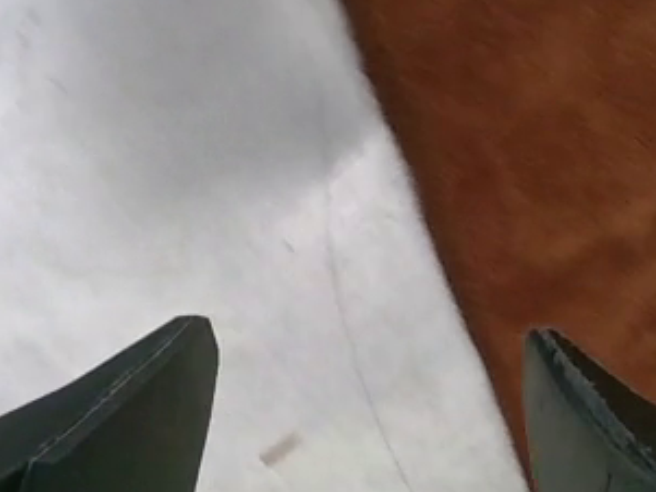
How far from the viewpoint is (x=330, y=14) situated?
192mm

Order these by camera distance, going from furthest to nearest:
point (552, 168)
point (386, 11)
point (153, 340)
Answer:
point (552, 168) → point (386, 11) → point (153, 340)

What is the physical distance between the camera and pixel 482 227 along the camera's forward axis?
8.55 inches

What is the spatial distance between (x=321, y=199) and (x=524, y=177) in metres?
0.052

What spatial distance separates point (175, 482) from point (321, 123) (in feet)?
0.322

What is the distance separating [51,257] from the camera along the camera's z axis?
0.202 metres

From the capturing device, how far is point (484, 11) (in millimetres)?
197

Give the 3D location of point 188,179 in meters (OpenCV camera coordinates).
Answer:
(-0.032, -0.015, 0.201)

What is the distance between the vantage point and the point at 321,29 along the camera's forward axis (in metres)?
0.193

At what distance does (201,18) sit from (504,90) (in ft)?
0.239

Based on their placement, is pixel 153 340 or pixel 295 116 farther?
pixel 295 116

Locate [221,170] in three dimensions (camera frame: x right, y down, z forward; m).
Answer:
(-0.024, -0.017, 0.201)

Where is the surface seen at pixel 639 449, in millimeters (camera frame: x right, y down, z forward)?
(33, 21, 88)

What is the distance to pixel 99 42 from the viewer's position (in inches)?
7.32

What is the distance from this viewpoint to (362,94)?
7.89 inches

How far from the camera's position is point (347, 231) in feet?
0.698

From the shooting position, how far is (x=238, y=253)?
21.0 cm

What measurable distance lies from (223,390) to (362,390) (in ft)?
0.122

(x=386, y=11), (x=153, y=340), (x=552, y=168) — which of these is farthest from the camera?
(x=552, y=168)

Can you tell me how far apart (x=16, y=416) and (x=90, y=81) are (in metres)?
0.104

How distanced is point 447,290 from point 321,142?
0.054 meters

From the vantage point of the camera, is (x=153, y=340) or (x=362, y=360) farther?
(x=362, y=360)
